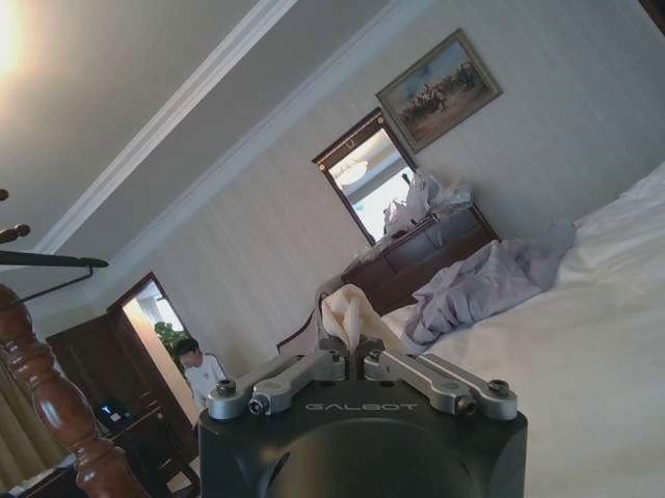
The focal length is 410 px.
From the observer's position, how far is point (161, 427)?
3.374 m

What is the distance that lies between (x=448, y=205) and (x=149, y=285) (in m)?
3.566

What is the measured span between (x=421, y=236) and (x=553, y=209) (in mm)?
1059

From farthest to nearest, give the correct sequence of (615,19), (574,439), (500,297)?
(615,19), (500,297), (574,439)

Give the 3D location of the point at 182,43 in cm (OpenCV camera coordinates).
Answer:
(-91.3, -130.3, 253.3)

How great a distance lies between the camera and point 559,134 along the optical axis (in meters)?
3.010

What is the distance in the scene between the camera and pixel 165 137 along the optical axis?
3.105 m

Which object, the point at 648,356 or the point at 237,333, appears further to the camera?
the point at 237,333

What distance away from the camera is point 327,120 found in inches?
143.36

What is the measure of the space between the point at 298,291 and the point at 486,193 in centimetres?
192.2

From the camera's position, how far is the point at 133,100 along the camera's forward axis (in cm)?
275.0

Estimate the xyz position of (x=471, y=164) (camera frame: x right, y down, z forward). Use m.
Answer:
(1.149, -0.694, 3.262)

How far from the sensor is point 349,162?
3.584 m

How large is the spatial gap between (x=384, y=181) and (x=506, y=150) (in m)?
0.979

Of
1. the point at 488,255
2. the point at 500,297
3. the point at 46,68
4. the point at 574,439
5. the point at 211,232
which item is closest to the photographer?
the point at 574,439

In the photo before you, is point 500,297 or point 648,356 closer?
point 648,356

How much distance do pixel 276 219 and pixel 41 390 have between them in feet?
10.575

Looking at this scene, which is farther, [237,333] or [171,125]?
[237,333]

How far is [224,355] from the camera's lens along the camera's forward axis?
441.5 cm

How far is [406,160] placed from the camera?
3391 millimetres

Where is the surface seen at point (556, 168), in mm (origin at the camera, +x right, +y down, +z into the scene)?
(1721, -620, 3051)

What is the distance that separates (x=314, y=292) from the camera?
3.903 metres

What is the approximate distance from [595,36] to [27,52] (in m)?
3.517
